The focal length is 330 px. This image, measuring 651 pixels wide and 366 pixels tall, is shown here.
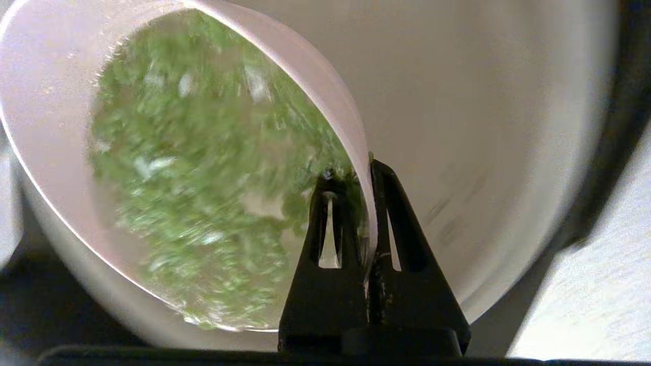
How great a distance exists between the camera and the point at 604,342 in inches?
10.40

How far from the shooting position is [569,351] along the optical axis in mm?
273

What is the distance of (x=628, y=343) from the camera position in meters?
0.259

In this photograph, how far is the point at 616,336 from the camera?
0.261 meters

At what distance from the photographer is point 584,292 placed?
0.262 metres

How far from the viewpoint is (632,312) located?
25.5 centimetres

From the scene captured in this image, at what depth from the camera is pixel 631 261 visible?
0.249 metres
